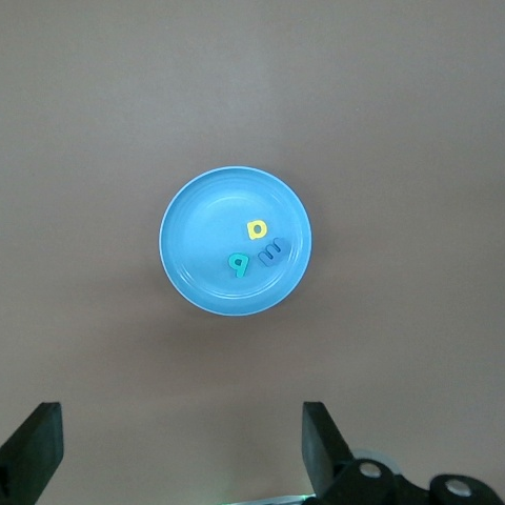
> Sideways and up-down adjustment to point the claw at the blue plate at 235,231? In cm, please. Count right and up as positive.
[4.4, 6.2]
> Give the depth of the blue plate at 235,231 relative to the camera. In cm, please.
54.1
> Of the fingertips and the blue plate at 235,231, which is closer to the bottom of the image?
the fingertips
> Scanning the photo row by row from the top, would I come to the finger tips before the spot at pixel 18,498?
yes
